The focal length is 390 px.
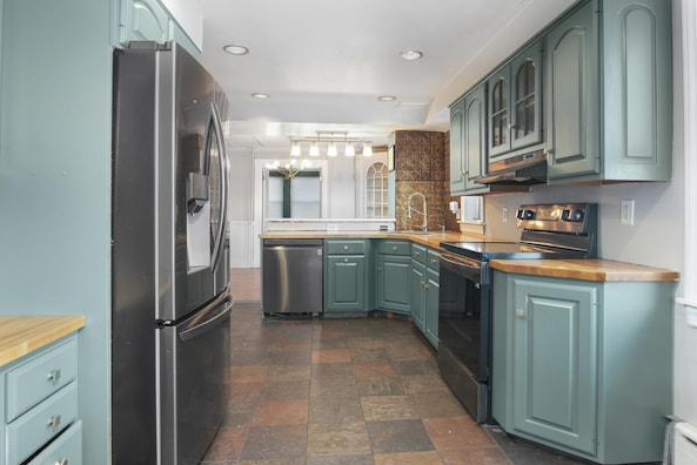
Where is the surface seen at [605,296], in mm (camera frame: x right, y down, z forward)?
(1070, 266, 1627)

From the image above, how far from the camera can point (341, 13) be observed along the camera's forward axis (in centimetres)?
223

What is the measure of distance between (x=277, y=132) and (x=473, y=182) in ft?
8.72

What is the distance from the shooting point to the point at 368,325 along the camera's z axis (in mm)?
3874

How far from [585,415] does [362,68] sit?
2718mm

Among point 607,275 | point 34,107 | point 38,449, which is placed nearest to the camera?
point 38,449

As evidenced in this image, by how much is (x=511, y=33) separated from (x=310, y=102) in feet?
7.52

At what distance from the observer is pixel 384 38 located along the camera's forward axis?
257 centimetres

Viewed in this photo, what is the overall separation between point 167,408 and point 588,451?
5.66 ft

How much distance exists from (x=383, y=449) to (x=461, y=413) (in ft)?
1.85

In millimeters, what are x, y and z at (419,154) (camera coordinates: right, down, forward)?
(864, -959, 4779)

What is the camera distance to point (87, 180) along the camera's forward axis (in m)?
1.32

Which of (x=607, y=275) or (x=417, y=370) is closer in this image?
(x=607, y=275)

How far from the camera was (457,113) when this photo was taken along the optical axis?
3.29 meters

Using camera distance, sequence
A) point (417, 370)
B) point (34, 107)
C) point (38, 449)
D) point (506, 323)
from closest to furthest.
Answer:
point (38, 449) < point (34, 107) < point (506, 323) < point (417, 370)

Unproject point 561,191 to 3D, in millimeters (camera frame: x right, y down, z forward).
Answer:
(1327, -253, 2438)

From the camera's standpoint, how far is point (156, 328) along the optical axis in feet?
4.52

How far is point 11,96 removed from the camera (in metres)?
1.29

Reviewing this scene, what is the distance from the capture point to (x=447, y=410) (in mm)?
2205

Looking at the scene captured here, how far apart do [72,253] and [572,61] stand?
88.6 inches

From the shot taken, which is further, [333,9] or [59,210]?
[333,9]

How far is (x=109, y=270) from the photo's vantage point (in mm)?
1337
